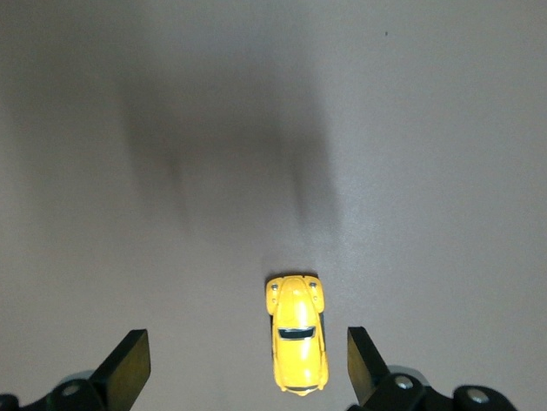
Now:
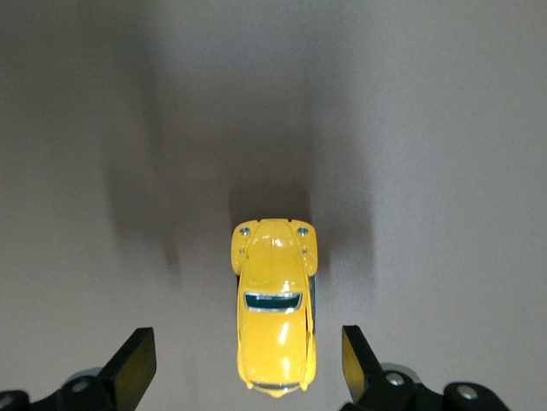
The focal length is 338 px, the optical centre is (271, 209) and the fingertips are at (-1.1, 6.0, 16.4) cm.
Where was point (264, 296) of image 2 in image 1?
[291, 329]
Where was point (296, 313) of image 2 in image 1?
[313, 338]
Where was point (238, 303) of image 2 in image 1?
[273, 335]
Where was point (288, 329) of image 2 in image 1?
[307, 350]
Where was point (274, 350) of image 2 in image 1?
[299, 364]
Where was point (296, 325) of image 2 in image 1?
[312, 346]
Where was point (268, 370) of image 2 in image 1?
[295, 378]
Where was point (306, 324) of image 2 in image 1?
[319, 345]
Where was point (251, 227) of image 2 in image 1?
[278, 283]
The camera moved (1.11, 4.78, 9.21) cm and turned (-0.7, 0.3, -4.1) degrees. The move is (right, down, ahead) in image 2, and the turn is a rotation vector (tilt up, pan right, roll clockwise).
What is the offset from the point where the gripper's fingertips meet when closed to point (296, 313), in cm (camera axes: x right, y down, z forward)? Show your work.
In image 1: (313, 338)
Lens distortion: small, but the shift is too small to rely on once the turn is undone
Depth by eye ≈ 15.0 cm
Right of the camera = (x - centre x) × depth / focal length = (296 - 271) × 15.0 / 338 = 1.1 cm
Down from the camera = (y - centre y) × depth / focal length = (313 - 209) × 15.0 / 338 = 4.6 cm
Offset = (right, down, depth) - fingertips = (1.1, 4.6, 15.0) - (-1.1, 6.0, 16.4) = (2.2, -1.4, -1.4) cm
Is that point where the fingertips would close? maybe
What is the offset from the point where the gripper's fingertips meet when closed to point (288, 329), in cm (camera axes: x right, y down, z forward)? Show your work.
In image 1: (307, 350)
Lens distortion: small, but the shift is too small to rely on once the turn is undone
Depth by eye ≈ 15.0 cm
Right of the camera = (x - centre x) × depth / focal length = (288 - 271) × 15.0 / 338 = 0.8 cm
Down from the camera = (y - centre y) × depth / focal length = (329 - 209) × 15.0 / 338 = 5.3 cm
Offset = (right, down, depth) - fingertips = (0.8, 5.3, 15.0) - (-1.1, 6.0, 16.4) = (1.9, -0.7, -1.4) cm
Is that point where the fingertips would close? yes
